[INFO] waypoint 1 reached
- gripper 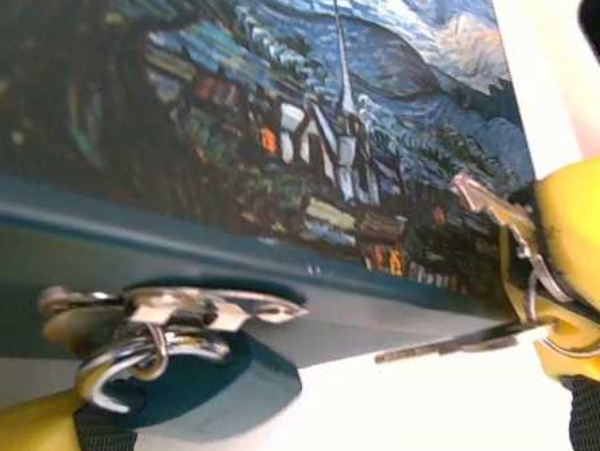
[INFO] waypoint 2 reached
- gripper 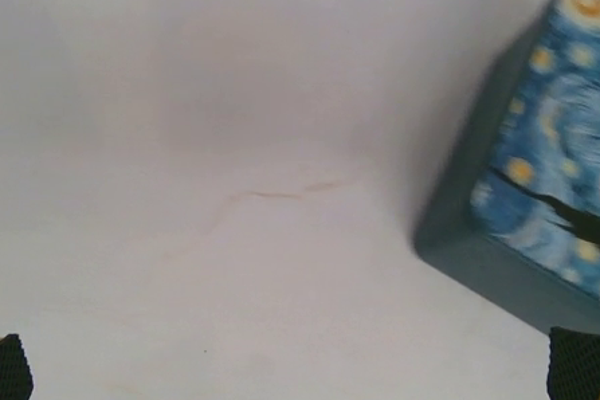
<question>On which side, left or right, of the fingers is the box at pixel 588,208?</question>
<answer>right</answer>
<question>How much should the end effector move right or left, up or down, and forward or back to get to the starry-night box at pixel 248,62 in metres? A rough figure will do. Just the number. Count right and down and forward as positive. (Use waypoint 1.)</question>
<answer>(-0.01, -0.06, -0.01)</answer>
